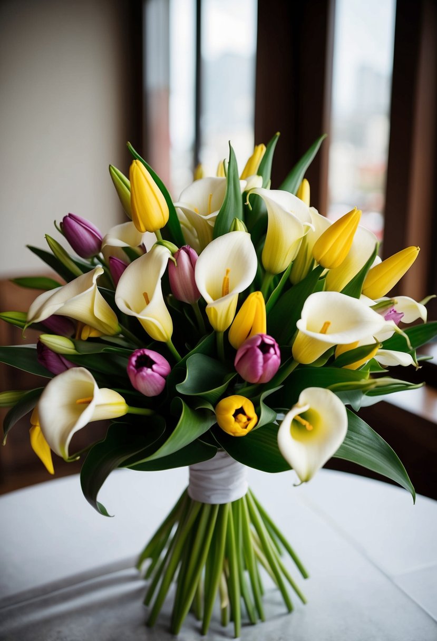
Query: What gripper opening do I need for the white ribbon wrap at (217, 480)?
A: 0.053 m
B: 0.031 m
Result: A
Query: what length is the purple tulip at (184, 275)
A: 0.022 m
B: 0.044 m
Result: B
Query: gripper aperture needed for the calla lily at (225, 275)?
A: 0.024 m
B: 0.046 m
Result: B
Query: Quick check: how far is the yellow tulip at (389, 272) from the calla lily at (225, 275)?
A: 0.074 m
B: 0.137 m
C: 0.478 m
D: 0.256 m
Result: B
